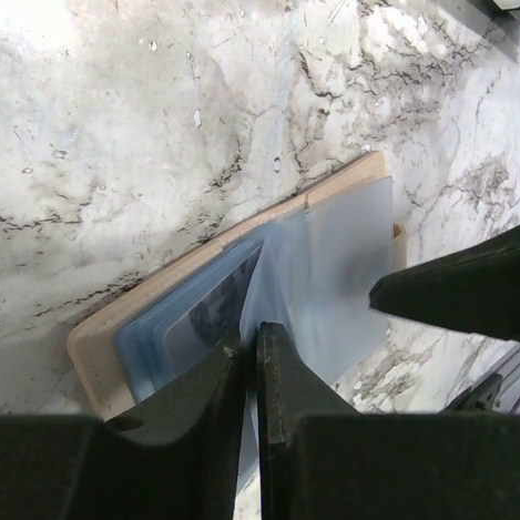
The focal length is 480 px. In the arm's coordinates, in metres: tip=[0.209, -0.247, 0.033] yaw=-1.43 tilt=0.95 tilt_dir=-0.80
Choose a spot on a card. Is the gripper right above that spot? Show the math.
Card: at (200, 316)
Going straight down, the gripper lands at: (216, 315)
Gap right in the image ~ -0.007 m
Gap up in the image ~ 0.002 m
Image right, in the arm's axes = (cos(yaw), sin(yaw)) = (cos(-1.43), sin(-1.43)) = (0.140, -0.990)
Image up, in the arm's axes = (-sin(yaw), cos(yaw)) = (0.990, 0.140)
Move = gap right * image right + gap up * image up = -0.007 * (0.140, -0.990) + 0.002 * (0.990, 0.140) = (0.001, 0.007) m
New position = tip + move = (0.209, -0.247) + (0.001, 0.007) = (0.210, -0.240) m
Length of the move = sqrt(0.001**2 + 0.007**2) = 0.007 m
Lined up (within 0.02 m)? 0.007 < 0.02, so yes
